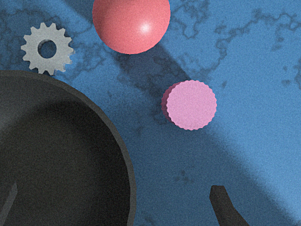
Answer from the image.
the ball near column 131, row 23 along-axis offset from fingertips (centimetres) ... 4.3
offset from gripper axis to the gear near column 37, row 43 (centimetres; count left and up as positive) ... 4.7, 5.0
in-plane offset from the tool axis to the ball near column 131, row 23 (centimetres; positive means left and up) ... -0.8, 6.7
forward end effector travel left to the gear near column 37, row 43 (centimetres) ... 7.1
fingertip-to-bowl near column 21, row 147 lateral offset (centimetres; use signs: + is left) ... 5.8
